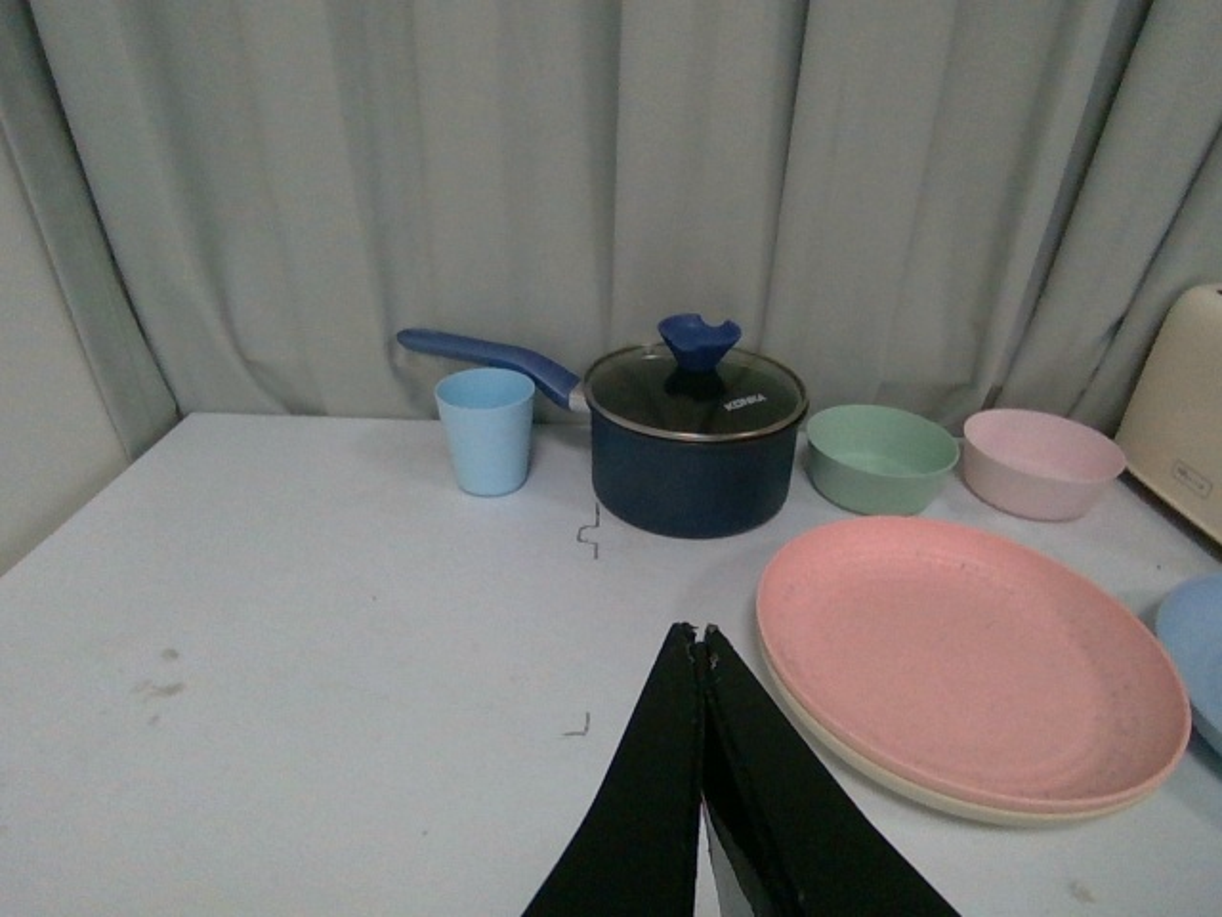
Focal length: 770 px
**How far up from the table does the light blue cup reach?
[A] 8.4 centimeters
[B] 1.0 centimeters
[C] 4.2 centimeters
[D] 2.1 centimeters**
A

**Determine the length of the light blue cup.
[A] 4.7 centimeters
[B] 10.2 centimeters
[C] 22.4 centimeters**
B

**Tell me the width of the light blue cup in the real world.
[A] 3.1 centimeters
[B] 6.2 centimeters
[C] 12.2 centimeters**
B

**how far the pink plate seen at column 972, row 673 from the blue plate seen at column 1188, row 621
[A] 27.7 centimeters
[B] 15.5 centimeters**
B

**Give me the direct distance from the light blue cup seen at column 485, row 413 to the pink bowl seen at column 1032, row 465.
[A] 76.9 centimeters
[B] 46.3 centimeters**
B

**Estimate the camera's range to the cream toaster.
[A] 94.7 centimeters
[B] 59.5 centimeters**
B

